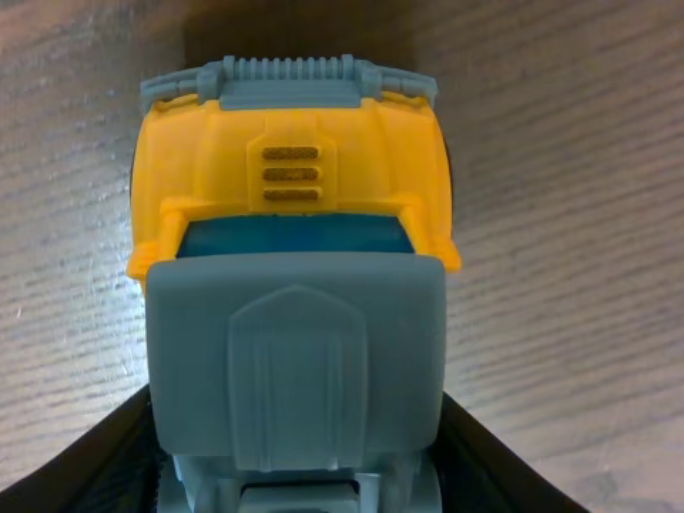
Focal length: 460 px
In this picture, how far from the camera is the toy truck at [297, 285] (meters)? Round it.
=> 0.06 m
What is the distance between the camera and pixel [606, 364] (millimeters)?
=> 158 mm
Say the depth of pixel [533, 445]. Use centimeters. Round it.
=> 17 cm
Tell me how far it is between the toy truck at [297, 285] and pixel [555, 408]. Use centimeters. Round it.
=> 14 cm
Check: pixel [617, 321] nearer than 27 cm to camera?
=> yes
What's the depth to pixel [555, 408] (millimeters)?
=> 164 mm
